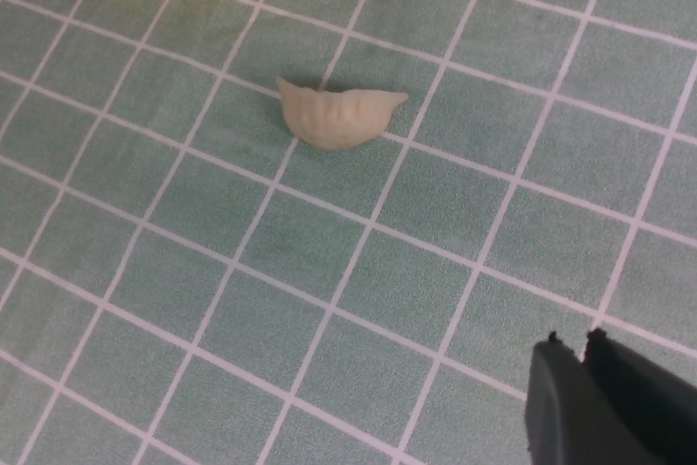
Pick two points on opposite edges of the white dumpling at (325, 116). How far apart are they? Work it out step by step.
True size: about 4.5 cm
Edges: (282, 111), (388, 124)
Apparent size = sqrt((388 - 282)^2 + (124 - 111)^2) = 107 px
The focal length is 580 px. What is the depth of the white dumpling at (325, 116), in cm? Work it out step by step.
Distance from the camera = focal length * true size / apparent size = 580 * 4.5 / 107 = 24.4 cm
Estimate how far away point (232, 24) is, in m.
0.281
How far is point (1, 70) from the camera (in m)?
0.303
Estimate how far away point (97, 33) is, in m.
0.296
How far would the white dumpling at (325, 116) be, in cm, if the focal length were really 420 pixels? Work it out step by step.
Distance from the camera = focal length * true size / apparent size = 420 * 4.5 / 107 = 17.7 cm
